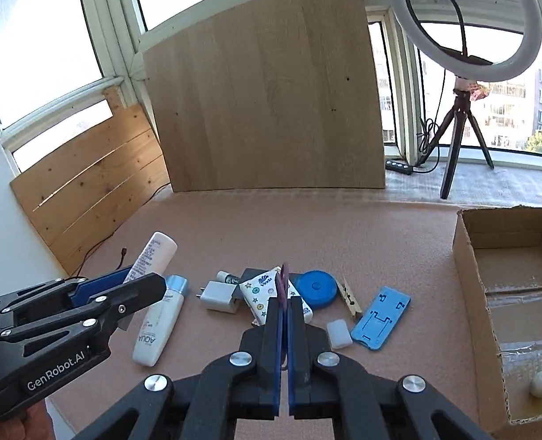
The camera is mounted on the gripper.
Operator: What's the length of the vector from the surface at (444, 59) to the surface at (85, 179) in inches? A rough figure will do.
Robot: 32 in.
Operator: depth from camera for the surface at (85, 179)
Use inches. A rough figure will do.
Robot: 23 in.
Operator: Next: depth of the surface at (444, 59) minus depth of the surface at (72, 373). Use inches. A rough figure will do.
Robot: 10 in.
